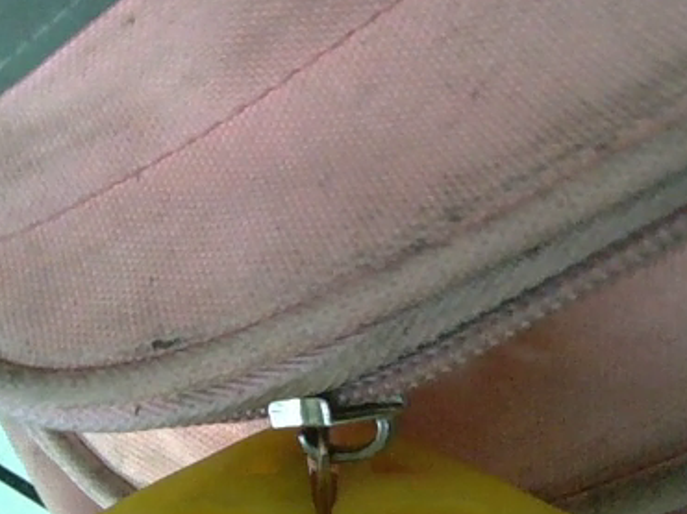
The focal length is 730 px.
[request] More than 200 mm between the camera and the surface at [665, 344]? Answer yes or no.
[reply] no
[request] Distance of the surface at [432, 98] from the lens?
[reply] 88 mm
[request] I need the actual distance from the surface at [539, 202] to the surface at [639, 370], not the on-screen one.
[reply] 34 mm
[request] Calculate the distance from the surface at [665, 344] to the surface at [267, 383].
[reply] 55 mm
